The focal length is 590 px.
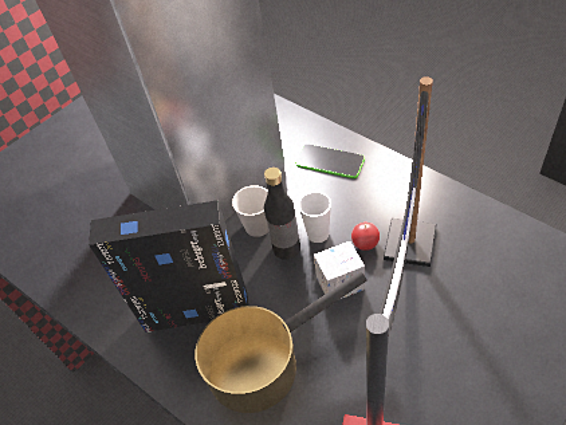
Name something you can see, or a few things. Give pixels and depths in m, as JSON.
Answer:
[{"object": "pot", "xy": [256, 351], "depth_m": 1.109}, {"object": "cup", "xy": [251, 204], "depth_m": 1.302}, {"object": "bottle", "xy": [280, 217], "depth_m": 1.141}, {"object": "box", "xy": [338, 267], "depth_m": 1.115}]

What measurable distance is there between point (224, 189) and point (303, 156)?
243 millimetres

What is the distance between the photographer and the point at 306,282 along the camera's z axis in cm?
120.2

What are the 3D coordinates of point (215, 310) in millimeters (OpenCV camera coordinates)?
(-131, 190, 1140)

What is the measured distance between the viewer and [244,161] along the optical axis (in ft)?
4.237

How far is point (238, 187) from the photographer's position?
131.4cm

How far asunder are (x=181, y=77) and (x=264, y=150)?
1.081 ft

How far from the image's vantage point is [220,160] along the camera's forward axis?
1.226m

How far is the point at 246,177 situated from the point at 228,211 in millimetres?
84

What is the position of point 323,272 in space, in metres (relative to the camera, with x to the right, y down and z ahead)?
(0.078, 0.115, 1.111)

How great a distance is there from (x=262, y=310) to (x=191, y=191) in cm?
29.3

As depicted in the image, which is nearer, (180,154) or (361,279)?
(361,279)

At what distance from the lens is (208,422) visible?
40.70 inches

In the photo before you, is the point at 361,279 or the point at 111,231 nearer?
the point at 111,231

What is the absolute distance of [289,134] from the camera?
58.76 inches

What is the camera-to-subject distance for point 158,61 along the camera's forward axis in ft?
3.252

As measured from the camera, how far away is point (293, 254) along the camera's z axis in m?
1.237
